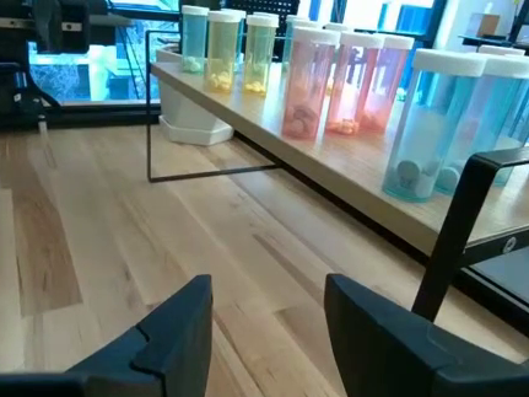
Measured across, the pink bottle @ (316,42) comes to 0.02 meters.
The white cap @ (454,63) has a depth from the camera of 0.15 meters.
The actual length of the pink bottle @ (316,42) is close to 0.06 meters.
